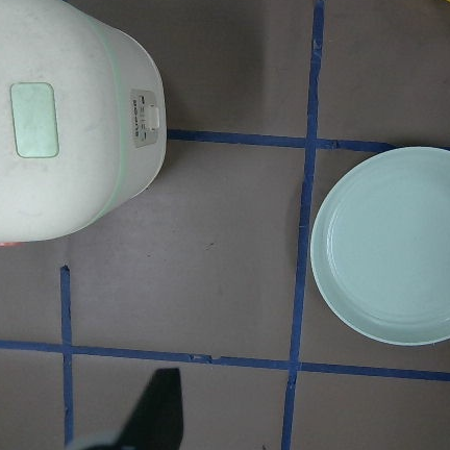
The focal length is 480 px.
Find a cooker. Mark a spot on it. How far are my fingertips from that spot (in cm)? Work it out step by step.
Where the fingertips would meet: pixel (326, 378), depth: about 16.0 cm
Cooker: pixel (48, 117), depth: about 29.2 cm
Ahead = object depth - fingertip depth = 29.2 - 16.0 = 13.2 cm
Right of the fingertips: about -16.0 cm
Down from the fingertips: about -10.9 cm
Total distance = sqrt(ahead^2 + right^2 + down^2) = sqrt(13.2^2 + (-16.0)^2 + (-10.9)^2) = 23.4 cm
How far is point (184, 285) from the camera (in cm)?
50.6
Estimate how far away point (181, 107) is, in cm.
47.2
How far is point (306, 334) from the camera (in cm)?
51.3
